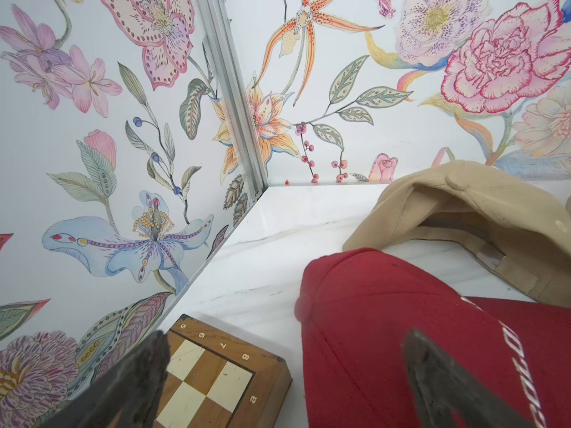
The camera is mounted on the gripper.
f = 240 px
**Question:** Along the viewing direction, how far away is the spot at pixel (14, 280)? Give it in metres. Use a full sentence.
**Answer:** The camera is separated from the spot at pixel (14, 280) by 0.222m.

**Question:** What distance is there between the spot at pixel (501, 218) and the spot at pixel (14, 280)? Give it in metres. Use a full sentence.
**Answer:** A straight line from the spot at pixel (501, 218) to the spot at pixel (14, 280) would be 0.407m long.

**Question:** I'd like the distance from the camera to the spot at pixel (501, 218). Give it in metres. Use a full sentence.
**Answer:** In camera coordinates, the spot at pixel (501, 218) has a depth of 0.169m.

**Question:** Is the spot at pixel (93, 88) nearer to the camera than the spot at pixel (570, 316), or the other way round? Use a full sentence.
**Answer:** From the camera's viewpoint, the closer of the spot at pixel (570, 316) and the spot at pixel (93, 88) is the spot at pixel (570, 316).

